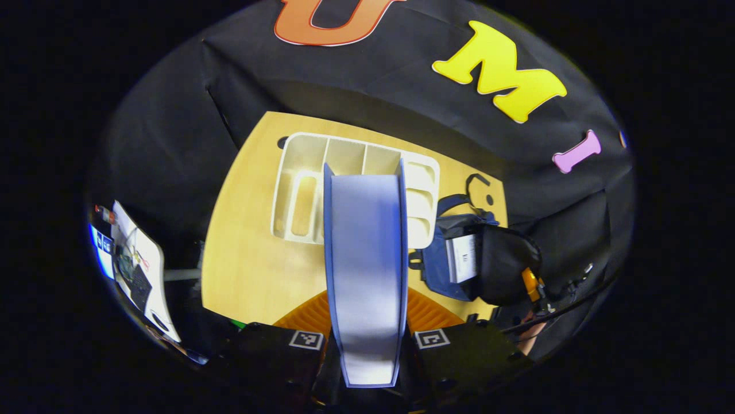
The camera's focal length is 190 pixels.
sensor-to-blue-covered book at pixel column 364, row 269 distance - 9.1 centimeters
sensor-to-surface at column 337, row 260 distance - 9.1 centimeters
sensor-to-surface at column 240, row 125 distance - 57.7 centimeters
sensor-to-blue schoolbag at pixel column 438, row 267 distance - 50.6 centimeters
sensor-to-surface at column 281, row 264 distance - 40.7 centimeters
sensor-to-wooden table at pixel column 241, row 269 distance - 36.7 centimeters
